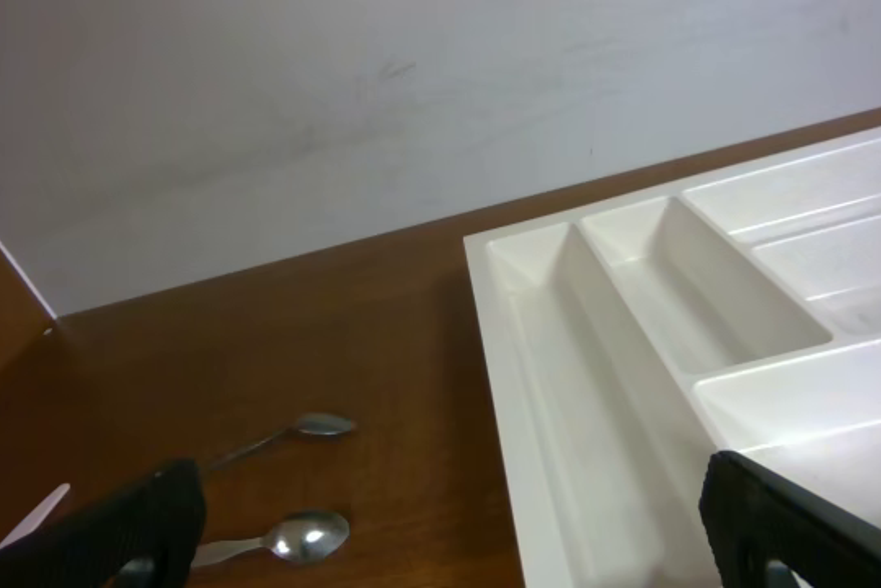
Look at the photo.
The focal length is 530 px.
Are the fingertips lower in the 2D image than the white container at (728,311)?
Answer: Yes.
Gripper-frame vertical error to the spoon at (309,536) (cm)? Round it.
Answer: It's 17 centimeters down.
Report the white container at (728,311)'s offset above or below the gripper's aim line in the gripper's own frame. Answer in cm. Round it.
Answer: It's 9 centimeters down in the gripper's frame.
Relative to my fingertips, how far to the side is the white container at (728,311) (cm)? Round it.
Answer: Something like 18 centimeters right.
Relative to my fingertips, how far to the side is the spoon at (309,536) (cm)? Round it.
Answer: Something like 8 centimeters left.
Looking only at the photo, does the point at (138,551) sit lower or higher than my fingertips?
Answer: The point at (138,551) is lower in the photo.
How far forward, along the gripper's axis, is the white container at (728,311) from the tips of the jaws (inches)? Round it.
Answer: About 10 inches, forward only.
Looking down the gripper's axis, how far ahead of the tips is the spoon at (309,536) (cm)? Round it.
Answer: About 12 centimeters.
